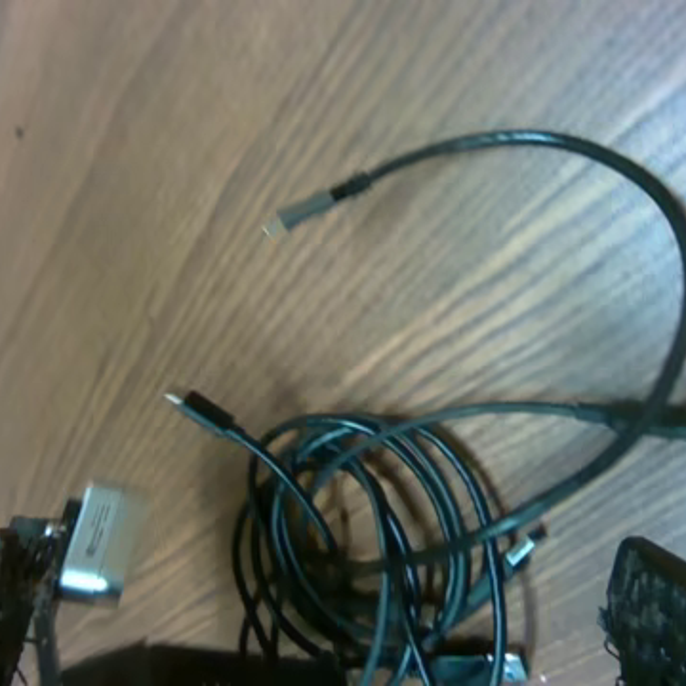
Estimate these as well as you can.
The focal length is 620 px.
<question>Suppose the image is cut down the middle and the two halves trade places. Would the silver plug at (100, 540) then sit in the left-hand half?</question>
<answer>no</answer>
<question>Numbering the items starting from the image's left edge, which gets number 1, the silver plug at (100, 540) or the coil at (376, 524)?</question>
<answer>the silver plug</answer>
